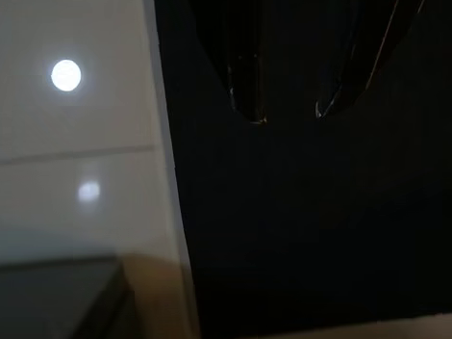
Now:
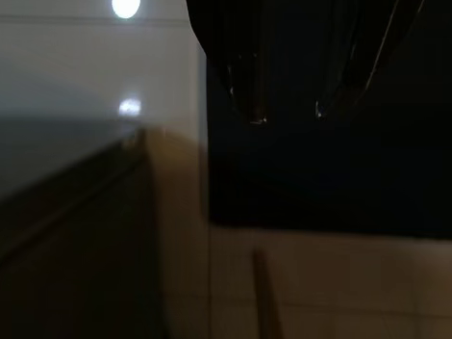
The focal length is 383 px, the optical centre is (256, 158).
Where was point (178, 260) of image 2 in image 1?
out of view
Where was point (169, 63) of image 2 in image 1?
[140, 188]
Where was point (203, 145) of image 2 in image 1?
[185, 264]
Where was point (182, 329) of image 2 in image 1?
out of view
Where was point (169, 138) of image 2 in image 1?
[149, 263]
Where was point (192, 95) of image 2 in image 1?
[168, 217]
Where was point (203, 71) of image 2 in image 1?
[177, 192]
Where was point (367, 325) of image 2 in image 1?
out of view
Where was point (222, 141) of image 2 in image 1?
[206, 258]
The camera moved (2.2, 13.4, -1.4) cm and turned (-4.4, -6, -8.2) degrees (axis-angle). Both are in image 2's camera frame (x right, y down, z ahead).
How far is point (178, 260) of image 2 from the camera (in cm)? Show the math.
Same point in image 1: out of view, so can't triangulate
Depth ≈ 75.6 cm
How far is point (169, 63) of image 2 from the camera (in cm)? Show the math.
Same point in image 1: (140, 188)
Lens distortion: small
Corrected for the turn = (140, 188) rotated by (4.4, 6, 8.2) degrees = (182, 145)
Disparity in y = 145 - 63 = 82 px
Pixels from centre = 145 - 158 = -13 px
Depth = (focal length × move down - pixels from centre × move ahead) / disparity = (383 × 13.4 - (-13) × (-1.4)) / 82 = (5132.2 - 18.2) / 82 = 5114 / 82 = 62.4 cm
